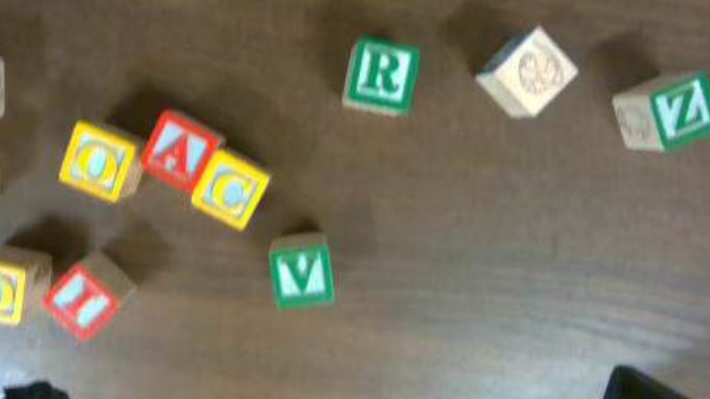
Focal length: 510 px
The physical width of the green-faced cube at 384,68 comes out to 1.2 inches.
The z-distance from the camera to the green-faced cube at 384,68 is 9.6 inches.
